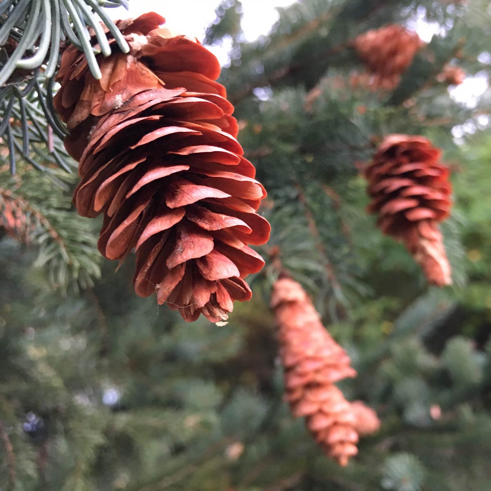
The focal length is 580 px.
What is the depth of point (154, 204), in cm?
14.0
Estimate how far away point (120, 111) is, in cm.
13.5
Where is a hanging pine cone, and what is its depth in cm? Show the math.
Position in the image: (165, 169)
Opposite edges: (118, 22), (219, 319)
Size in the image = √((219 − 118)² + (319 − 22)²) = 314 px
Physical size ≈ 7.5 cm
Distance from the camera = focal length × physical size / size in the image = 580 × 7.5 / 314 = 13.9 cm
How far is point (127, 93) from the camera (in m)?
0.14
